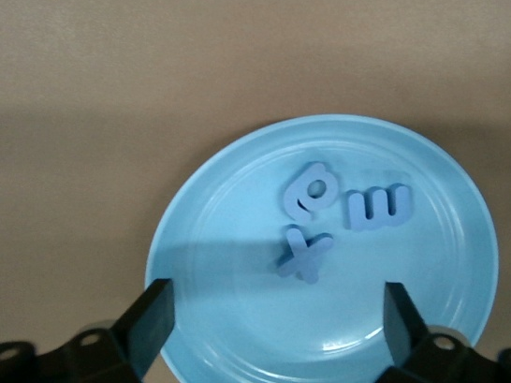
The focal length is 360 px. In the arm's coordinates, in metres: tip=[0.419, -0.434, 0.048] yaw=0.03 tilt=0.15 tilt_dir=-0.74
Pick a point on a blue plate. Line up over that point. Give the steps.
Blue plate: at (253, 324)
Where the gripper would land: (275, 250)
Offset right in the image ≈ -0.014 m
Offset up in the image ≈ -0.049 m
Image right, in the arm's axes = (cos(yaw), sin(yaw)) = (cos(0.03), sin(0.03)) = (1.000, 0.030)
Image up, in the arm's axes = (-sin(yaw), cos(yaw)) = (-0.030, 1.000)
Move = offset right × image right + offset up × image up = -0.014 × (1.000, 0.030) + (-0.049) × (-0.030, 1.000) = (-0.013, -0.049) m
New position = tip + move = (0.419, -0.434) + (-0.013, -0.049) = (0.406, -0.483) m
Length of the move = √((-0.013)² + (-0.049)²) = 0.051 m
Lined up before the move (within 0.02 m)? 0.051 ≥ 0.02, so no
